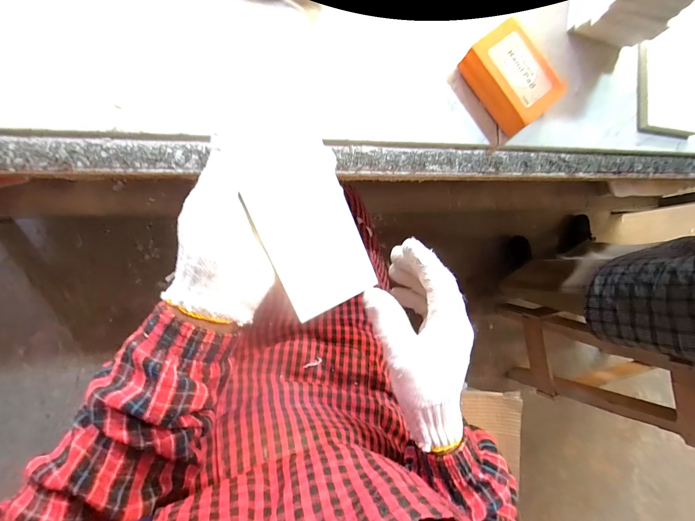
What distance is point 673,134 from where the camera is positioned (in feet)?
1.24

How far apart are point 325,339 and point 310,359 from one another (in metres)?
0.03

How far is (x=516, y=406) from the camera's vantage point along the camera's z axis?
20.42 inches

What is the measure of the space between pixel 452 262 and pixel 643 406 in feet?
2.23

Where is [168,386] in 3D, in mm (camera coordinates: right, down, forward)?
(-110, 77, 190)

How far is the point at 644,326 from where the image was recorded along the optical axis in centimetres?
65.8

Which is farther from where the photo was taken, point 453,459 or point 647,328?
point 647,328

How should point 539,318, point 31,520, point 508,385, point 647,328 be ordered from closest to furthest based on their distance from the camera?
point 31,520
point 647,328
point 539,318
point 508,385

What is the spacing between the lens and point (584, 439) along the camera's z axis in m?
1.27

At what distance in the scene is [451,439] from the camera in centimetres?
24.9

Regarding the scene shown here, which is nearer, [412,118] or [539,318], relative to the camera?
[412,118]

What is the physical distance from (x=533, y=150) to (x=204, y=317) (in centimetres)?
36.7

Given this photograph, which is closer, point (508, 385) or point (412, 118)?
point (412, 118)

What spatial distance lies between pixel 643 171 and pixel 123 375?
1.920 ft

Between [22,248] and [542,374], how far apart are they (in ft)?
5.55

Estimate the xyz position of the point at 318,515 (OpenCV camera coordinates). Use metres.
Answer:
(-0.016, 0.143, 0.173)

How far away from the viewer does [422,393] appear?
0.23 meters

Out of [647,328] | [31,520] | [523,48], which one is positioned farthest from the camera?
[647,328]

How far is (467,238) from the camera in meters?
1.21

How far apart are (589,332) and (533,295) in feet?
0.83

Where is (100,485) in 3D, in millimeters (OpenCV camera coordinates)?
(-149, 136, 187)

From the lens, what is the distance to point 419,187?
3.634 feet

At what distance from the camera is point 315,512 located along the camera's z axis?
0.17m
